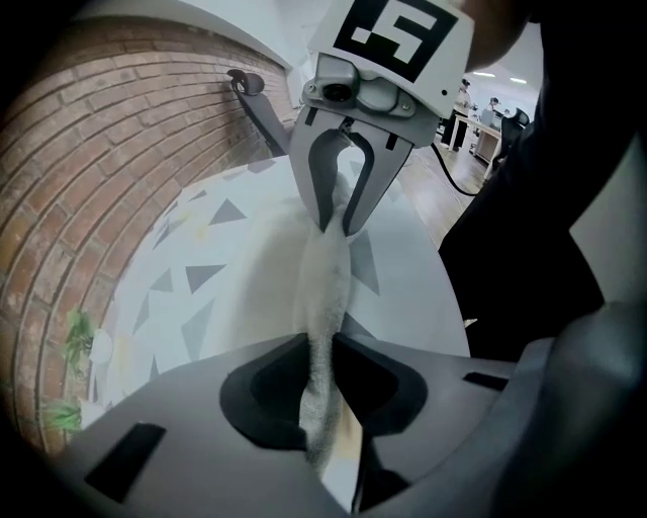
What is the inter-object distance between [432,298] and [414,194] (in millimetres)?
1756

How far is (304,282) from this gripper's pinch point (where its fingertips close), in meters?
0.049

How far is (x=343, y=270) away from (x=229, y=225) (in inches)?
7.67

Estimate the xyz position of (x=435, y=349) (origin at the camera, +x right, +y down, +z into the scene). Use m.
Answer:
(0.092, 0.072, 0.094)

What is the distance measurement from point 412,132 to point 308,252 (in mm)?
136

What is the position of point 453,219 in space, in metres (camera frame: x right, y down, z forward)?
(1.278, -0.394, 1.161)

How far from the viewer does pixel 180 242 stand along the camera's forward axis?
221 mm

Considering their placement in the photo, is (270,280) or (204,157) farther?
(204,157)

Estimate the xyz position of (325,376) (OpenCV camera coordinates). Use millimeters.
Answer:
(4, 84, 94)

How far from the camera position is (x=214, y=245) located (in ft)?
0.645

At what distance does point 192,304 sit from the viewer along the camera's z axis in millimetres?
146

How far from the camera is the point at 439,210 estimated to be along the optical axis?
48.80 inches

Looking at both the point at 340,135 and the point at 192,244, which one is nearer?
the point at 340,135

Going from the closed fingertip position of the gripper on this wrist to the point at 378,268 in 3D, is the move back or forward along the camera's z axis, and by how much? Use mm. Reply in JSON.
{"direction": "forward", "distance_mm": 32}

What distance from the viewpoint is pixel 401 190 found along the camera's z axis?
0.205m

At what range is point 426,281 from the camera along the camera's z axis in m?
0.126

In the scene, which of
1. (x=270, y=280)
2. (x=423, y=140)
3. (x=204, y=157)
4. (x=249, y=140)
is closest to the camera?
(x=423, y=140)

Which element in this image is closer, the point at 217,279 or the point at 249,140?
the point at 217,279

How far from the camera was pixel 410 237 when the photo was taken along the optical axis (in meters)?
0.157

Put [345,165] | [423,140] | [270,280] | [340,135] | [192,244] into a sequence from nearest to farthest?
[423,140] → [340,135] → [270,280] → [192,244] → [345,165]

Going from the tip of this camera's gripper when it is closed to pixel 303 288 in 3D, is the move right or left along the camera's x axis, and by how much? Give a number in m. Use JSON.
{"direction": "left", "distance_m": 0.023}

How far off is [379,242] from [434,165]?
2681mm

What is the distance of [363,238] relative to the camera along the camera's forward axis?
165 millimetres

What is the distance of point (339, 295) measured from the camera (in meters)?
0.120

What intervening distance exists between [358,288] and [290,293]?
0.063 m

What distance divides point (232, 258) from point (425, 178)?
2258 millimetres

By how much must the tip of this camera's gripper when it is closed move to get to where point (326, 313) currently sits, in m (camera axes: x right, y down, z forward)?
(-0.004, -0.013, 0.001)
